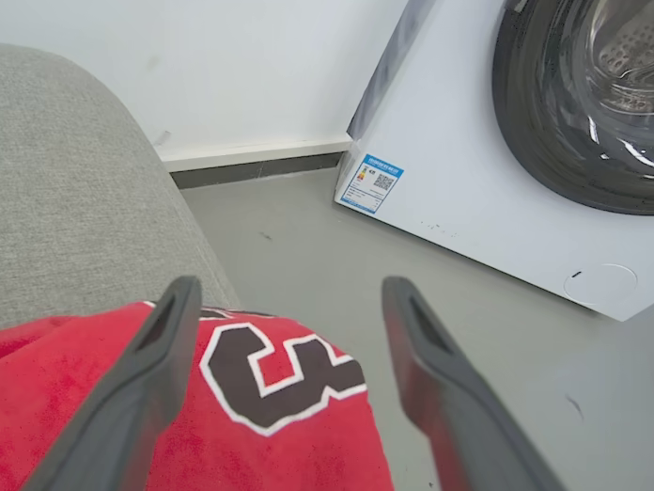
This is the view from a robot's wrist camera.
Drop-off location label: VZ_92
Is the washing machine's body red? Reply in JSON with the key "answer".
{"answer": "no"}
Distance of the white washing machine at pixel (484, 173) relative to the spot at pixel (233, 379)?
0.670 metres.
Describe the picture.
A gripper's two fingers are over a red garment with black and white markings, partly on a grey fabric surface, with a white front-loading washing machine nearby.
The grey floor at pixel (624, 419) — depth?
0.859 metres.
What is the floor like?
Plain, smooth and grey
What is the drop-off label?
VZ_92
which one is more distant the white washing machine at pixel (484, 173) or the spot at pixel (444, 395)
The white washing machine at pixel (484, 173).
